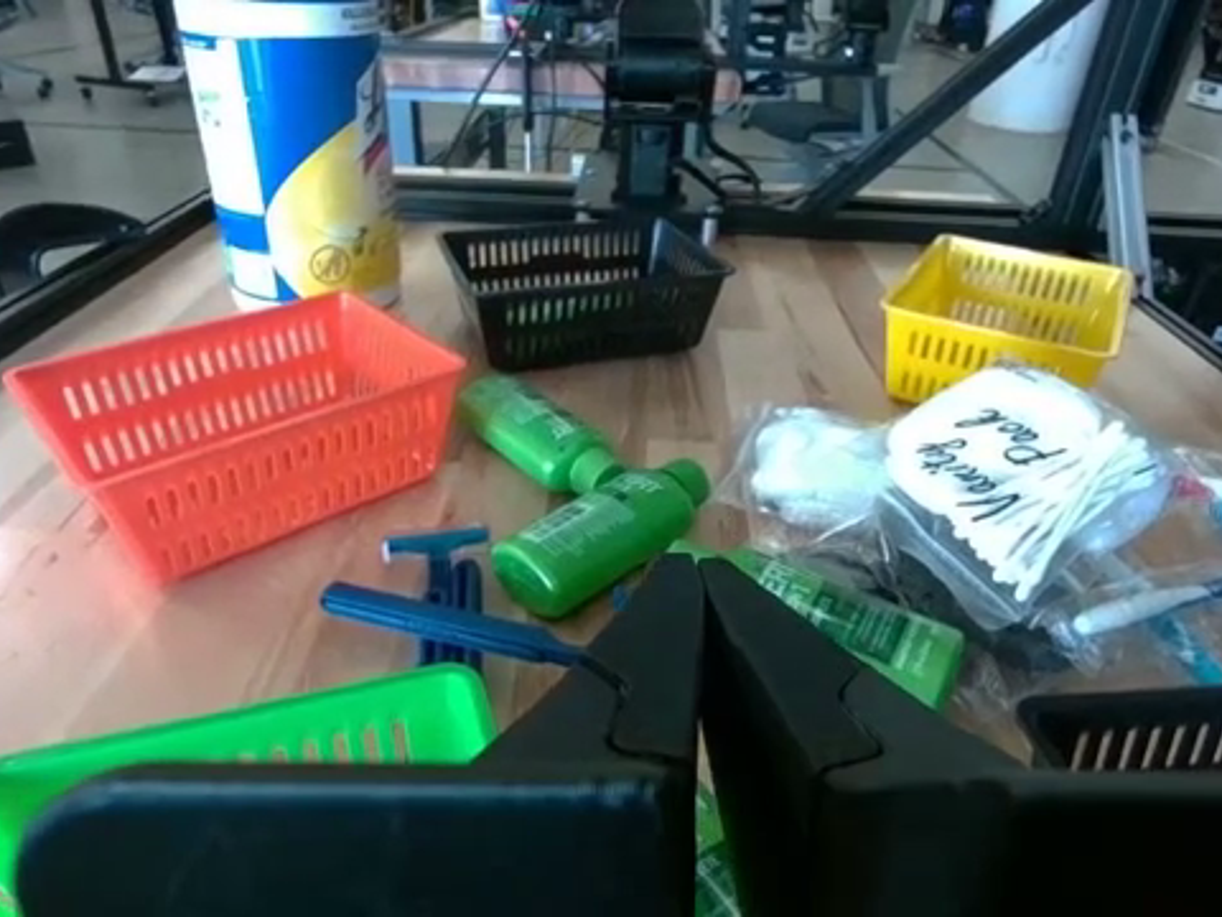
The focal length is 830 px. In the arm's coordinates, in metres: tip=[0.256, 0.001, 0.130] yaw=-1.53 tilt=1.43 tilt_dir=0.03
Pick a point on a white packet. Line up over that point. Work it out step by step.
White packet: pixel (1009, 472)
Where the gripper would land: below the image
Gap right in the image ≈ 0.138 m
Gap up in the image ≈ 0.180 m
Image right, in the arm's axes = (cos(yaw), sin(yaw)) = (cos(-1.53), sin(-1.53)) = (0.041, -0.999)
Image up, in the arm's axes = (-sin(yaw), cos(yaw)) = (0.999, 0.041)
Move = gap right * image right + gap up * image up = 0.138 * (0.041, -0.999) + 0.180 * (0.999, 0.041) = (0.185, -0.130) m
New position = tip + move = (0.256, 0.001) + (0.185, -0.130) = (0.441, -0.129) m
Distance to move = sqrt(0.185^2 + (-0.130)^2) = 0.226 m
Lined up to begin with (within 0.02 m)? 0.226 >= 0.02, so no
